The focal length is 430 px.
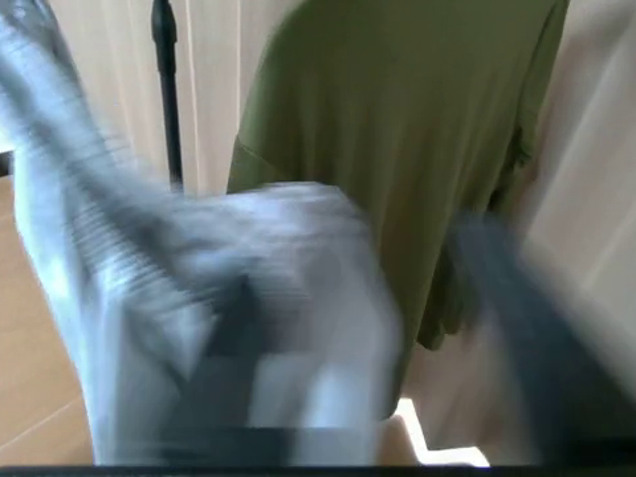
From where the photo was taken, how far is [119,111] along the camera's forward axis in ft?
3.290

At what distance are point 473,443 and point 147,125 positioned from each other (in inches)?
39.60

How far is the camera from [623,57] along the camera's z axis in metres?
0.457

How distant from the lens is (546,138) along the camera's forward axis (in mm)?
547

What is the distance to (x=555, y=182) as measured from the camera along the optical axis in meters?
0.566

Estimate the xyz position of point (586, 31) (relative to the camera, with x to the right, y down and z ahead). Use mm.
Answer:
(307, -237, 467)

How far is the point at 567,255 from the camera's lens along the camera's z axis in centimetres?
60.7

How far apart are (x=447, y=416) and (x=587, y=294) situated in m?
0.470

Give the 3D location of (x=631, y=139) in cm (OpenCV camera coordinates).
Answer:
(37.7, -11.9, 48.9)

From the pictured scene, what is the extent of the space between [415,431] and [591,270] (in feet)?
1.951

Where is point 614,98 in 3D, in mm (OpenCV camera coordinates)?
(349, -165, 480)

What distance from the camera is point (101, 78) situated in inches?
38.26

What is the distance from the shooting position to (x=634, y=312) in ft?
1.928

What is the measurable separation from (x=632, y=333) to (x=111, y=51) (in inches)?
42.15

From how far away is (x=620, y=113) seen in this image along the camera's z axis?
48.3 centimetres

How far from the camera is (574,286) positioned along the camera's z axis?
624mm
